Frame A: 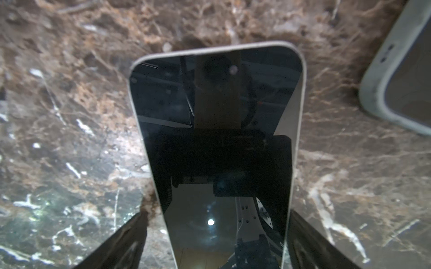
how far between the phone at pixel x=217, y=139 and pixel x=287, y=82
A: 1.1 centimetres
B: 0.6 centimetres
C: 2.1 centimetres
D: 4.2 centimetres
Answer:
D
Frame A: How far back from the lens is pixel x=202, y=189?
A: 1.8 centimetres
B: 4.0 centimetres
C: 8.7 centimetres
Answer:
C
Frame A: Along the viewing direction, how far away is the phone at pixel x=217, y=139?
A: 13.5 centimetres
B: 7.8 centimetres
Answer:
B
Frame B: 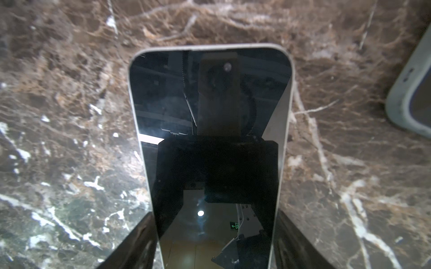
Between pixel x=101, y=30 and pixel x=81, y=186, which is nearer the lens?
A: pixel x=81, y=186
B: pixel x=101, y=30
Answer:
B
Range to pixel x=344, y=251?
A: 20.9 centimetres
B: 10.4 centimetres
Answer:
B
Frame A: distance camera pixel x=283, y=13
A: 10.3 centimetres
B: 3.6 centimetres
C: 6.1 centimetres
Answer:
C
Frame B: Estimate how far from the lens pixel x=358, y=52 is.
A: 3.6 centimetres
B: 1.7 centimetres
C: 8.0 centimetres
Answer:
C
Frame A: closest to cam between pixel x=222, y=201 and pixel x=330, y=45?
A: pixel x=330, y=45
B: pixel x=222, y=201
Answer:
A
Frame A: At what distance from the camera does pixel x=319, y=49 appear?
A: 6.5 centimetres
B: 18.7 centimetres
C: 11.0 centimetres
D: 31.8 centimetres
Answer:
A
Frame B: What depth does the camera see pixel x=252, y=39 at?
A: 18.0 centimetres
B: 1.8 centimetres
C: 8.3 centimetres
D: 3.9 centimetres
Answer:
C
